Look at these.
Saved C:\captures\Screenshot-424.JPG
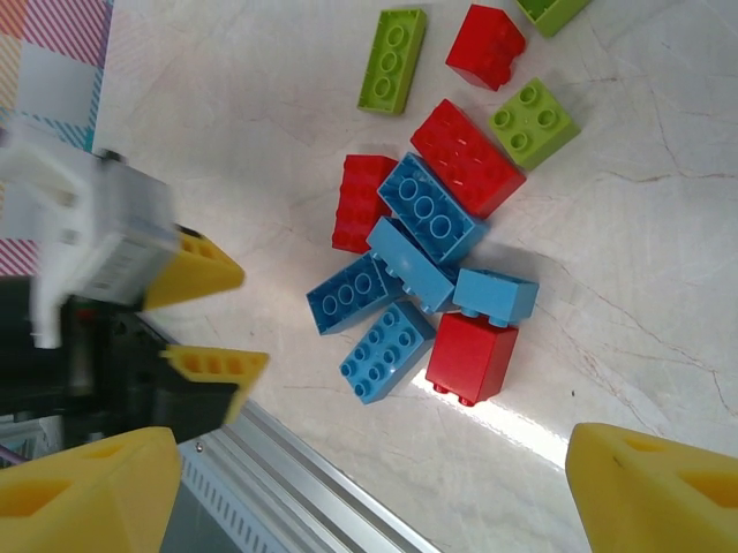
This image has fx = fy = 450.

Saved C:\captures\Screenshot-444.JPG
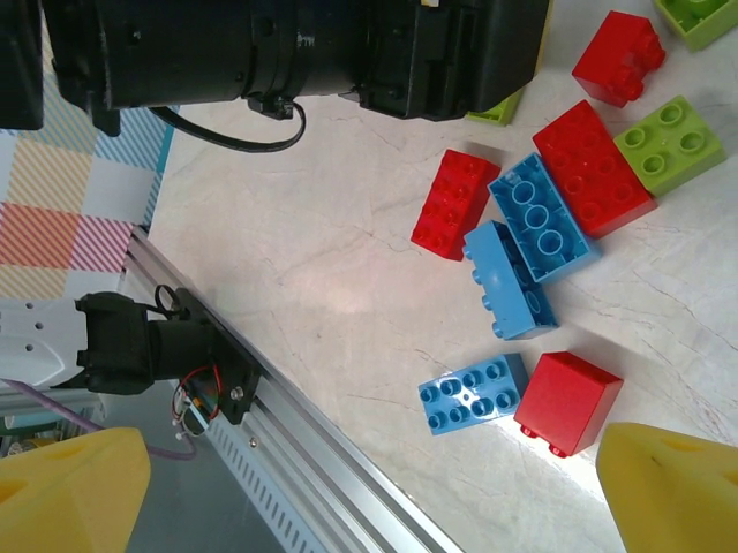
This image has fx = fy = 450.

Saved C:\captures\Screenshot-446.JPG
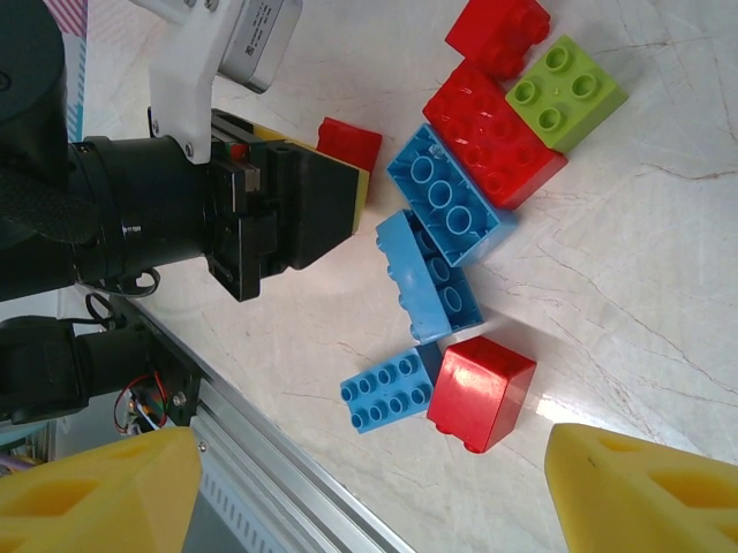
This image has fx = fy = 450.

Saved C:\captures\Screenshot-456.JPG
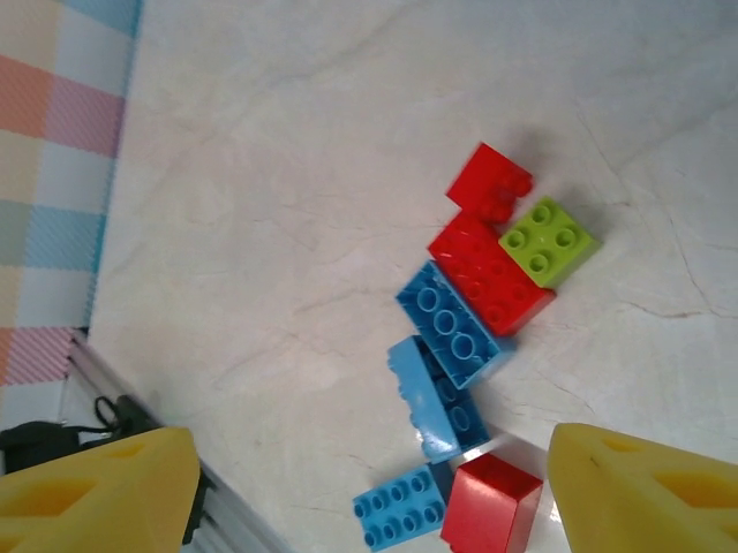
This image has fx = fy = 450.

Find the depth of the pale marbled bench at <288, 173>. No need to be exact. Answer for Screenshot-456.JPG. The estimated depth of the pale marbled bench at <288, 173> from the camera is 0.37 m.
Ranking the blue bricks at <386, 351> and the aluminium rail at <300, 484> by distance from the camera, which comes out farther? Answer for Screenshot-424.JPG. Comparing the aluminium rail at <300, 484> and the blue bricks at <386, 351>, the more distant object is the aluminium rail.
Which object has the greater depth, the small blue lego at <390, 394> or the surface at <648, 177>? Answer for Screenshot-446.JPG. From the camera's viewpoint, the farther of the small blue lego at <390, 394> and the surface at <648, 177> is the small blue lego at <390, 394>.
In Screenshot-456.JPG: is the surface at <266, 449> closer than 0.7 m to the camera yes
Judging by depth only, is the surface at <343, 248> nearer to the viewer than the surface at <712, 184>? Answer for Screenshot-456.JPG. no
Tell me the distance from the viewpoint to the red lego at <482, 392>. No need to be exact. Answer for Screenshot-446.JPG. The distance between the lens and the red lego at <482, 392> is 0.20 m.
